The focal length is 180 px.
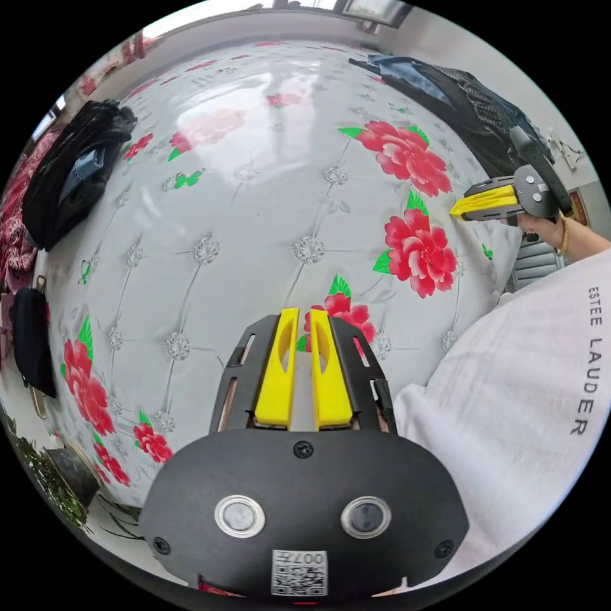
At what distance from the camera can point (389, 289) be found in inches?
8.37

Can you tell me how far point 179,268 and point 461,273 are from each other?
415 millimetres

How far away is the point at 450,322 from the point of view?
0.217m

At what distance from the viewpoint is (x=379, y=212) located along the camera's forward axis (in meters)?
0.217

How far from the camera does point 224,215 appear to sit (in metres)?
0.196

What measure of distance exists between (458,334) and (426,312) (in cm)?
7.7

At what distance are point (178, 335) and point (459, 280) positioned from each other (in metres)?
0.410

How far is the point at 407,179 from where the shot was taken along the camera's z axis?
227mm

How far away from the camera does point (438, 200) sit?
0.763 ft

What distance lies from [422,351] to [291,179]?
295mm

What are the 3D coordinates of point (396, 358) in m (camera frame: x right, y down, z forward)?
(0.114, 0.061, 0.208)

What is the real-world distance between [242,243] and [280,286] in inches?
2.77

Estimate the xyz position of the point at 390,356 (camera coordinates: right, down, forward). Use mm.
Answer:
(104, 57, 208)

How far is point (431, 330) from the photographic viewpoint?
214 millimetres

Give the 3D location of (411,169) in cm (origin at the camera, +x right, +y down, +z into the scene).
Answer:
(18.7, -25.4, 23.0)

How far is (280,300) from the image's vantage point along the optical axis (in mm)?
199

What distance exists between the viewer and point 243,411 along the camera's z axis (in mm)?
61

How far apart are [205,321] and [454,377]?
33.7cm
